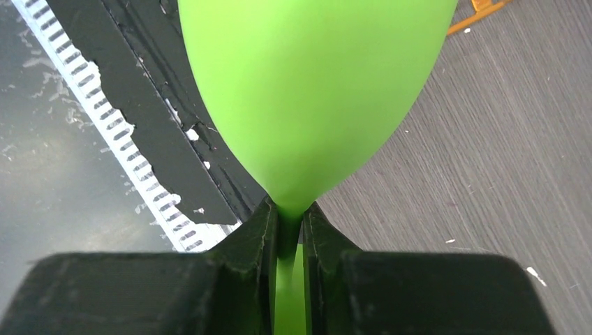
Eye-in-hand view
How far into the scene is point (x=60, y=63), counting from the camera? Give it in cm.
26.3 centimeters

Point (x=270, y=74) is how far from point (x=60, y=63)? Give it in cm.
28.9 centimeters

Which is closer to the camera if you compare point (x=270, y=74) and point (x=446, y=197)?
Point (x=270, y=74)

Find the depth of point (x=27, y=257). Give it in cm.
29.0 centimeters

